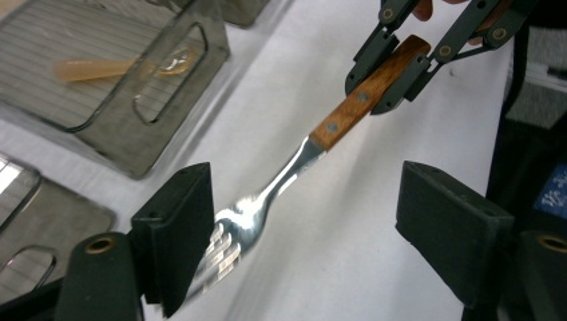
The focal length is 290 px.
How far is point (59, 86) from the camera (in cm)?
26.8
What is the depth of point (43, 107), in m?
0.257
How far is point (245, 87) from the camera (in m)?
0.263
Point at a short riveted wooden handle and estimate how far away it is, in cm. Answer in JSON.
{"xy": [359, 103], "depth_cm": 15.8}
